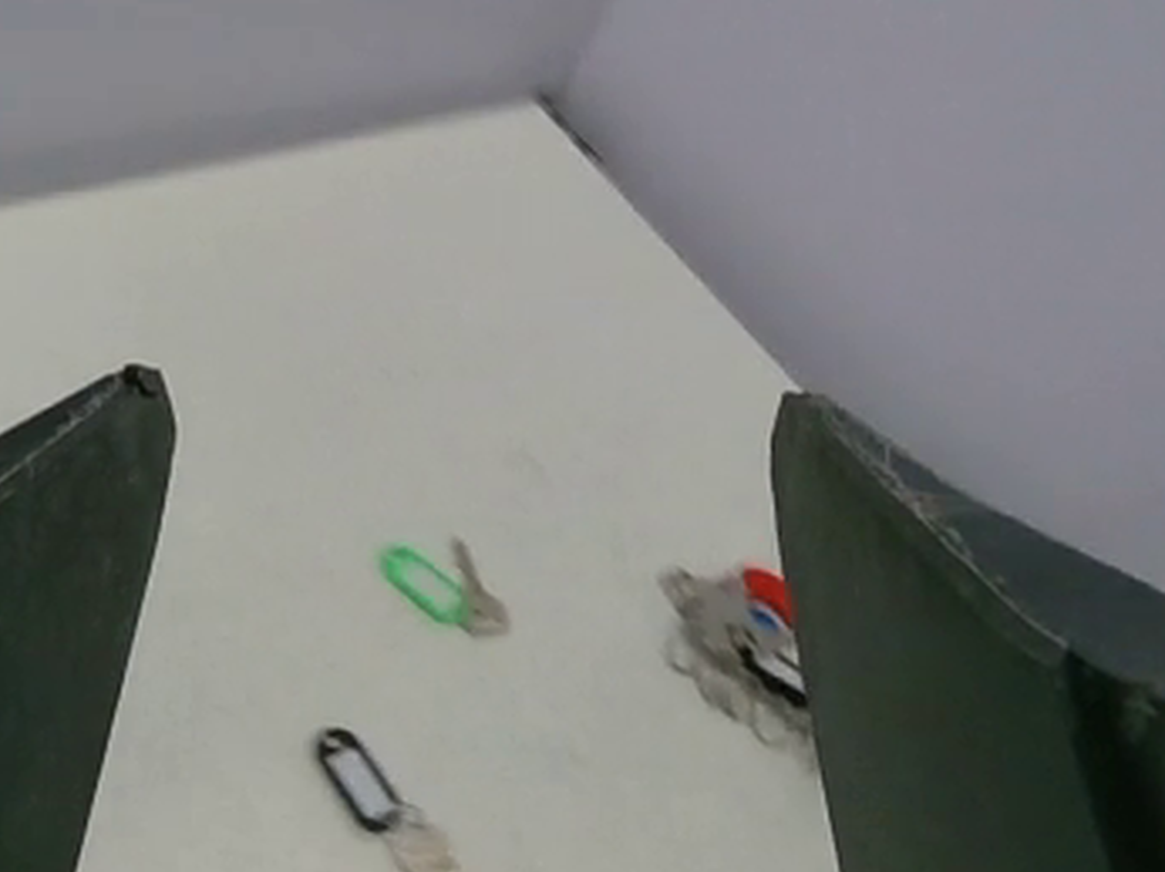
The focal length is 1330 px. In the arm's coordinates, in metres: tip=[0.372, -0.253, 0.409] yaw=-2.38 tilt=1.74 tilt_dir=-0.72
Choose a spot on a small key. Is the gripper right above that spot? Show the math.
Small key: at (422, 850)
Going straight down, the gripper lands: below the picture
Error right in the picture ≈ 0.148 m
Error up in the picture ≈ 0.156 m
Picture right, in the arm's axes = (cos(yaw), sin(yaw)) = (cos(-2.38), sin(-2.38)) = (-0.724, -0.690)
Picture up, in the arm's axes = (-sin(yaw), cos(yaw)) = (0.690, -0.724)
Move = error right × picture right + error up × picture up = 0.148 × (-0.724, -0.690) + 0.156 × (0.690, -0.724) = (0.000, -0.215) m
New position = tip + move = (0.372, -0.253) + (0.000, -0.215) = (0.372, -0.468) m
Length of the move = √(0.000² + (-0.215)²) = 0.215 m
Lined up (within 0.02 m)? 0.215 ≥ 0.02, so no
